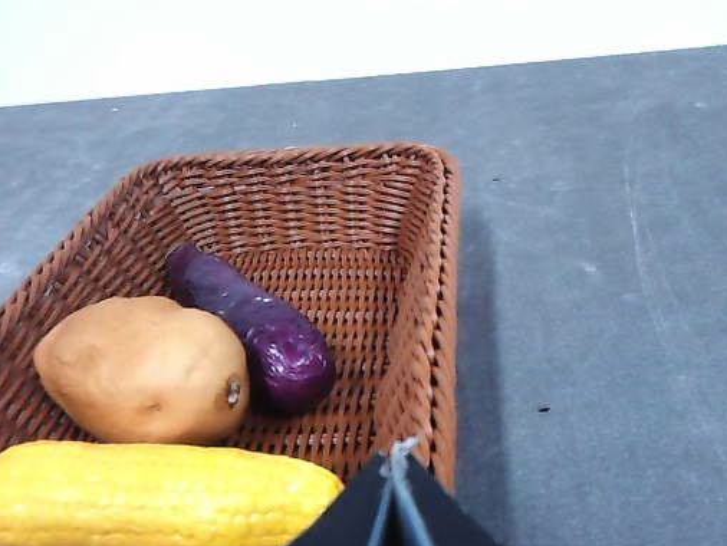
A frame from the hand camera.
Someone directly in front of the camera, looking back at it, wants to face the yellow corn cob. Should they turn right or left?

Right.

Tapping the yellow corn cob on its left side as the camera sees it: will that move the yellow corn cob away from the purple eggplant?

No.

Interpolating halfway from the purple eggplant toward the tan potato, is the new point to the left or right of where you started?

Left.

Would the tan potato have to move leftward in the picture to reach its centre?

No.

